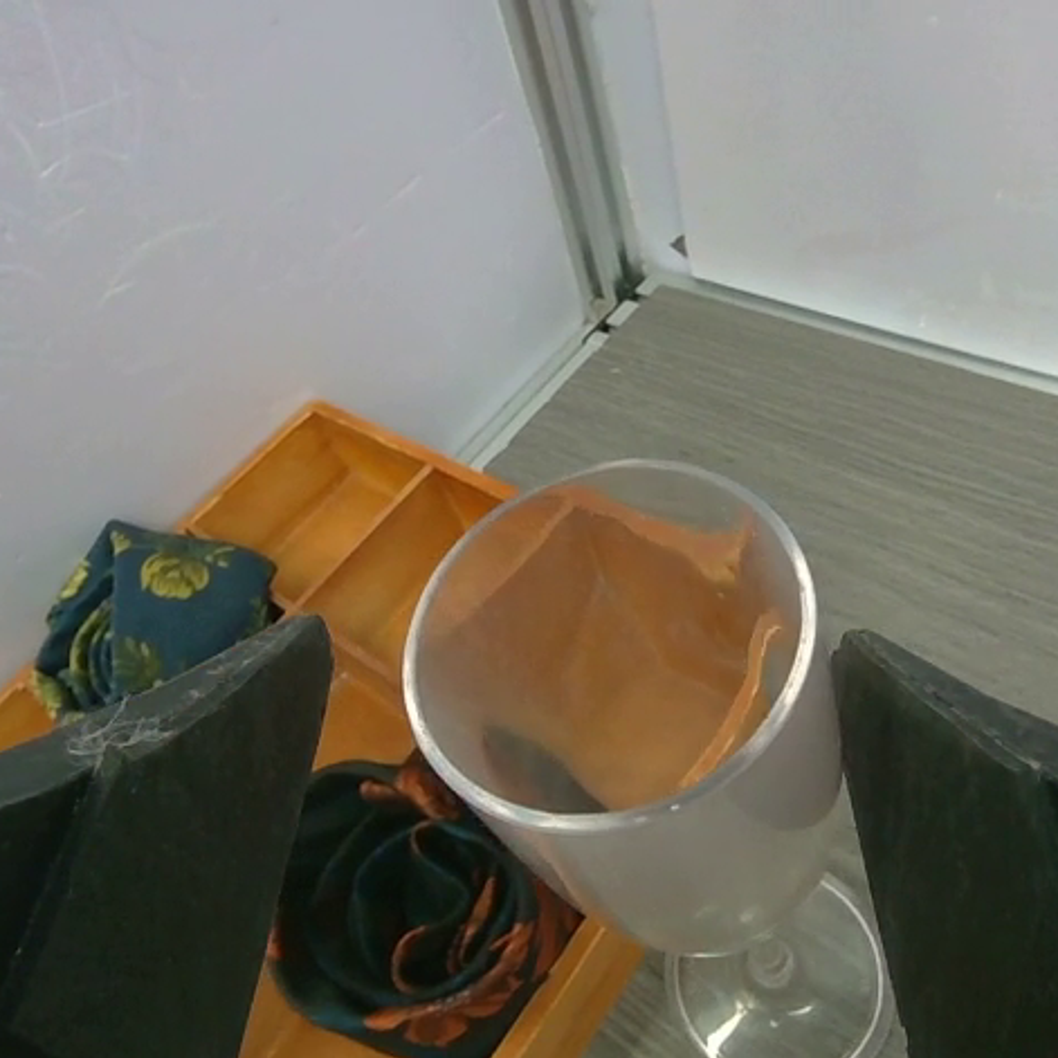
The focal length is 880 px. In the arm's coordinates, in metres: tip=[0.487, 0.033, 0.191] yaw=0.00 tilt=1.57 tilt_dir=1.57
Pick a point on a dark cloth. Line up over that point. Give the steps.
Dark cloth: at (153, 605)
Going straight down, the gripper lands at: (686, 937)
Gap right in the picture ≈ -0.176 m
Gap up in the picture ≈ 0.099 m
Picture right, in the arm's axes = (cos(yaw), sin(yaw)) = (cos(0.00), sin(0.00)) = (1.000, 0.000)
Picture up, in the arm's axes = (-sin(yaw), cos(yaw)) = (0.000, 1.000)
Move = gap right × picture right + gap up × picture up = -0.176 × (1.000, 0.000) + 0.099 × (0.000, 1.000) = (-0.176, 0.099) m
Goal = tip + move = (0.487, 0.033) + (-0.176, 0.099) = (0.311, 0.132) m
Length of the move = √((-0.176)² + 0.099²) = 0.202 m
Lined up already (within 0.02 m)? 0.202 ≥ 0.02, so no
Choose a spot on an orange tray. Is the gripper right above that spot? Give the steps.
Orange tray: at (353, 506)
Going straight down, the gripper lands at: (686, 937)
Gap right in the picture ≈ -0.150 m
Gap up in the picture ≈ 0.207 m
Picture right, in the arm's axes = (cos(yaw), sin(yaw)) = (cos(0.00), sin(0.00)) = (1.000, 0.000)
Picture up, in the arm's axes = (-sin(yaw), cos(yaw)) = (0.000, 1.000)
Move = gap right × picture right + gap up × picture up = -0.150 × (1.000, 0.000) + 0.207 × (0.000, 1.000) = (-0.150, 0.207) m
Goal = tip + move = (0.487, 0.033) + (-0.150, 0.207) = (0.337, 0.240) m
Length of the move = √((-0.150)² + 0.207²) = 0.256 m
Lined up (within 0.02 m)? 0.256 ≥ 0.02, so no
